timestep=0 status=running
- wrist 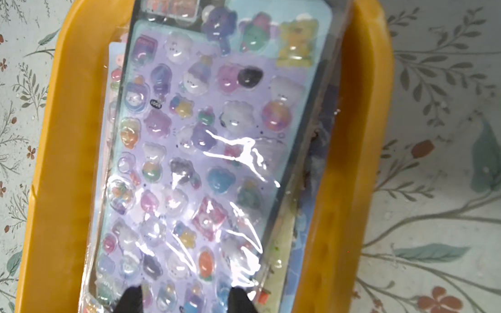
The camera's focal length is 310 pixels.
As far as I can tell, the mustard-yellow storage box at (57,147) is 15.9 cm from the camera.
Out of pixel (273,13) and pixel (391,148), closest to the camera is pixel (273,13).
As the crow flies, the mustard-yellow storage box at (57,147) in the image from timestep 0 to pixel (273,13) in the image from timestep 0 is 13.5 cm.
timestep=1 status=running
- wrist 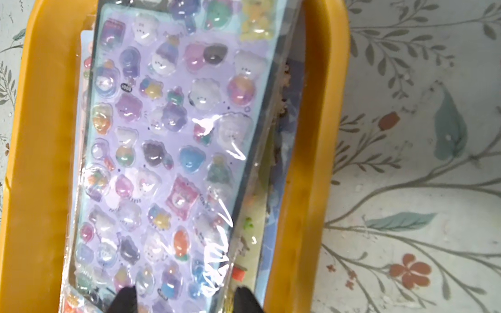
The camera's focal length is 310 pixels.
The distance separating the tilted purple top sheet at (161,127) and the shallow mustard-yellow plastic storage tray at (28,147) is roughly 8.8 cm.
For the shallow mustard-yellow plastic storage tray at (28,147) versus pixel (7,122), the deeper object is pixel (7,122).
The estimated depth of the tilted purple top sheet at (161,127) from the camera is 13.6 cm.
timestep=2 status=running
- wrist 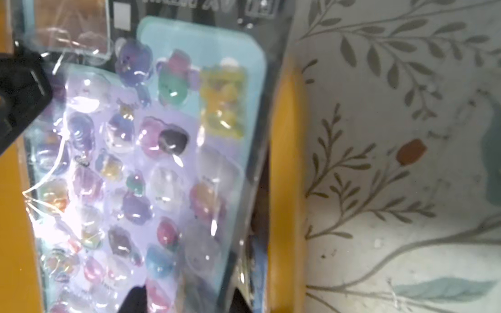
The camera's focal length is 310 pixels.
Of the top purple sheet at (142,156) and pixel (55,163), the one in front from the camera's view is the top purple sheet at (142,156).
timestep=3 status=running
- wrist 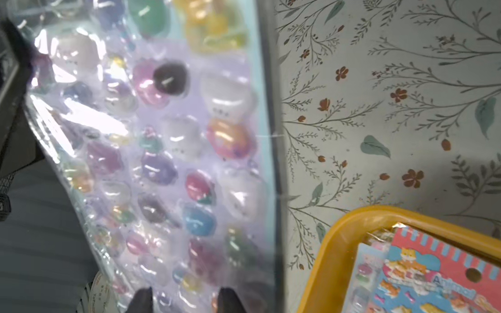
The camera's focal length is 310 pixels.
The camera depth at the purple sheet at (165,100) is 7.1 cm.
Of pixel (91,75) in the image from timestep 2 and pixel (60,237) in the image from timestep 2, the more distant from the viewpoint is pixel (60,237) in the image from timestep 2.
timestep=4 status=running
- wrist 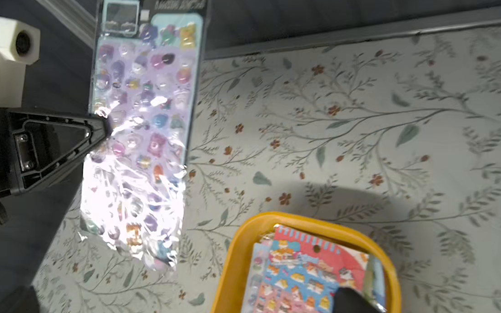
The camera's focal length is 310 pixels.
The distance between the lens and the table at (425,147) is 38.3 cm.
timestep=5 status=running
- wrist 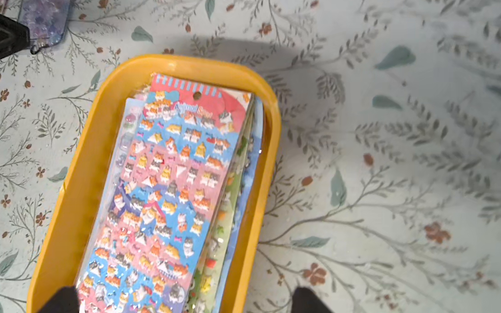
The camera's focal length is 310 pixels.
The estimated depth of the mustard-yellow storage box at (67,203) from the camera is 23.5 cm.
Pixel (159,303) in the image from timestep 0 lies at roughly 15.5 cm from the camera.
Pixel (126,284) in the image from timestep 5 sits 23.6 cm from the camera.
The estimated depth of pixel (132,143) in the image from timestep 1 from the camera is 14.2 cm.
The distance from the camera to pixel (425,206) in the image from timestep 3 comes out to 30.0 cm.
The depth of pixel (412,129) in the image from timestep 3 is 32.5 cm.
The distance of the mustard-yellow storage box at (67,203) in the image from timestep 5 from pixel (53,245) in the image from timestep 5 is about 3.3 cm.
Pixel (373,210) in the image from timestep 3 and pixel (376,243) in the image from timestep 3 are 3.2 cm apart.
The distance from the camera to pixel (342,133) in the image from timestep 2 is 12.9 cm.
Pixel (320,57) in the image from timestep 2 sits 12.7 cm from the camera.
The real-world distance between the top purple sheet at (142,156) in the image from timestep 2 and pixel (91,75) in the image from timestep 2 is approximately 3.1 cm.
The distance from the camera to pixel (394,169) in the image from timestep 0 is 17.3 cm.
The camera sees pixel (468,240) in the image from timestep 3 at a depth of 21.7 cm.
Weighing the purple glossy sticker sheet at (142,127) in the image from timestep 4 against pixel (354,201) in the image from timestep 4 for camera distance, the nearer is the purple glossy sticker sheet at (142,127) in the image from timestep 4.
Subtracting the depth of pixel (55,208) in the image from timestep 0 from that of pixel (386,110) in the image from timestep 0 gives -5.4 cm.
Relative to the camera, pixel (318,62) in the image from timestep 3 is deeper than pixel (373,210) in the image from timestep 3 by 16.5 cm.
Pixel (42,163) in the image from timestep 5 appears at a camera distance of 31.5 cm.
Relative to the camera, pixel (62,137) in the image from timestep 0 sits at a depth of 16.1 cm.
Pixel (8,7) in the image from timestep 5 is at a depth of 37.7 cm.
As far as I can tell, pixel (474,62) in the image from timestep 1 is 16.0 cm from the camera.
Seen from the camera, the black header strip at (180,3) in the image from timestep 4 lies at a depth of 20.1 cm.
